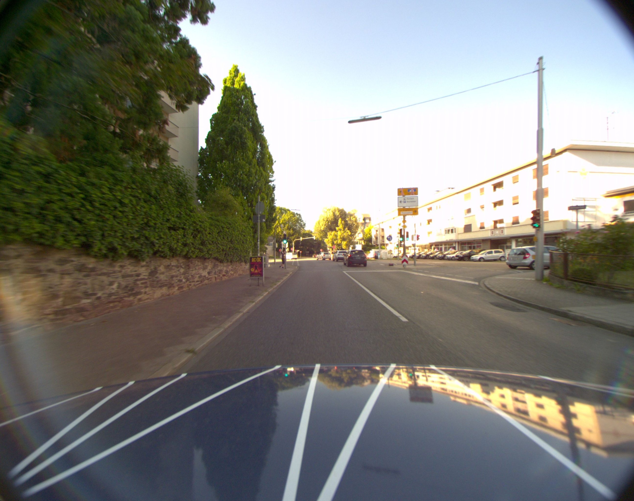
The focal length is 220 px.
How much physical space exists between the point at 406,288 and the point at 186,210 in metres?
9.01

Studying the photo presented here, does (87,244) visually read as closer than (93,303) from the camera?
Yes

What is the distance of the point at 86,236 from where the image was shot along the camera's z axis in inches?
171

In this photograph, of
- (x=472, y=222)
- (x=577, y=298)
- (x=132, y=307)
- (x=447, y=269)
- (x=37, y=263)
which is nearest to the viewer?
(x=37, y=263)

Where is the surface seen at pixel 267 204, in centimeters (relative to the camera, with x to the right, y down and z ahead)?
(-660, -629, 2889)

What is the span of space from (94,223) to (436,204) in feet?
176

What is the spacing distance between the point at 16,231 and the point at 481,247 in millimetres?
45803

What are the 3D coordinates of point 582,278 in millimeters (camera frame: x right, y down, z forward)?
(8598, 834, 7235)

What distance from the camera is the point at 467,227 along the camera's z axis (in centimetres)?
3926

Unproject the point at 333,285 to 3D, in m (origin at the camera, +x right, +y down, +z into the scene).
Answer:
(0.71, 1.55, 10.68)

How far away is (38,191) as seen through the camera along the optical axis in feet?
12.2

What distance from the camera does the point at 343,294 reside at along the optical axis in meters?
8.34

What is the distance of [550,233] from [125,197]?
36815mm

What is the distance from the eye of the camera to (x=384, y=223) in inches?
3137

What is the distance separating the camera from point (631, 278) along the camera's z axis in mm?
8827

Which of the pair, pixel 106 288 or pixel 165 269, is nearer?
pixel 106 288

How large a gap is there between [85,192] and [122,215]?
2.49 feet

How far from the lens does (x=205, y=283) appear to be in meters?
9.34

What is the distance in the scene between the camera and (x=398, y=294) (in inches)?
324

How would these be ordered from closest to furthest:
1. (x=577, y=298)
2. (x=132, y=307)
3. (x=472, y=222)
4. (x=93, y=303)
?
(x=93, y=303) < (x=132, y=307) < (x=577, y=298) < (x=472, y=222)

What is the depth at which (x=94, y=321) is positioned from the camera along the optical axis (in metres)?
4.81

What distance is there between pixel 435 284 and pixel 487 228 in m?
32.4

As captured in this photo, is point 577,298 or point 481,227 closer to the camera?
point 577,298
